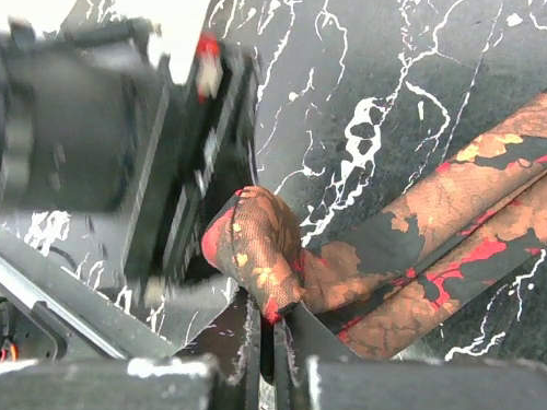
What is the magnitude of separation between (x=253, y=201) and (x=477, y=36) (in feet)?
0.637

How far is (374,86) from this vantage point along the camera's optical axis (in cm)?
27.0

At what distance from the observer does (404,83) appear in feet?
0.853

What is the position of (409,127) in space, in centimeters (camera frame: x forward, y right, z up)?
(25.2, 7.9, 4.5)

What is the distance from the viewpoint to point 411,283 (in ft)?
0.665

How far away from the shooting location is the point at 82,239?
0.393 metres

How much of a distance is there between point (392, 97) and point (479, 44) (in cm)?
5.4

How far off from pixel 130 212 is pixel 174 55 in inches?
2.11

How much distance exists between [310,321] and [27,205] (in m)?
0.099

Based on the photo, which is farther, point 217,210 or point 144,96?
point 217,210

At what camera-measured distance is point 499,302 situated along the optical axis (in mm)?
205

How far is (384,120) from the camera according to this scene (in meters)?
0.261

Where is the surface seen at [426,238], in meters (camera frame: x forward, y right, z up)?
(0.199, 0.071, -0.016)

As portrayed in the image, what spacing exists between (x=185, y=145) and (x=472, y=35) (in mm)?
188

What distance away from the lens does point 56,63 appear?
13.1 centimetres

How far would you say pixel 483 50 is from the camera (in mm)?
239

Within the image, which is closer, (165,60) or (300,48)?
(165,60)

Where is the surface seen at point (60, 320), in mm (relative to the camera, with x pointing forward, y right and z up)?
(380, -193, -105)

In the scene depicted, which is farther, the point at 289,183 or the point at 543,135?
the point at 289,183

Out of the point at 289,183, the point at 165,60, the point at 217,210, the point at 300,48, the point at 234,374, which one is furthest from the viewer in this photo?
the point at 300,48

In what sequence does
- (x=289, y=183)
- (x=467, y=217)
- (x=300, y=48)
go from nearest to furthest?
(x=467, y=217) → (x=289, y=183) → (x=300, y=48)

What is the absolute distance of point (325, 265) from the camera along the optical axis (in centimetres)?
19.5

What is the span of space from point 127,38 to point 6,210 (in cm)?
6.8
